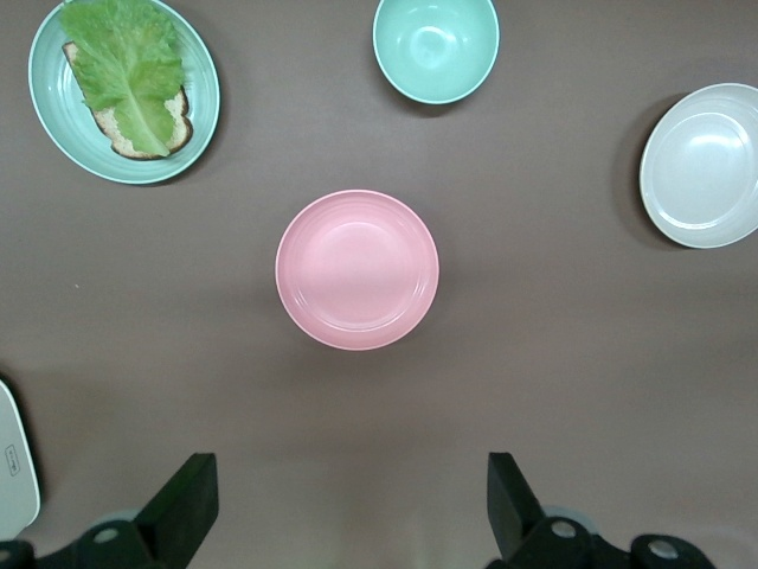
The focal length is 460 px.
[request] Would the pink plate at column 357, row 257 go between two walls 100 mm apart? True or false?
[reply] False.
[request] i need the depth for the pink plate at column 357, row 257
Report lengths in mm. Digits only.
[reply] 575
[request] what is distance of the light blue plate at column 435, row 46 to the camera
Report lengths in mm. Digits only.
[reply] 520
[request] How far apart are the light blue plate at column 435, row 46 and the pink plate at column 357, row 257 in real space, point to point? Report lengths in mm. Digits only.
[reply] 260
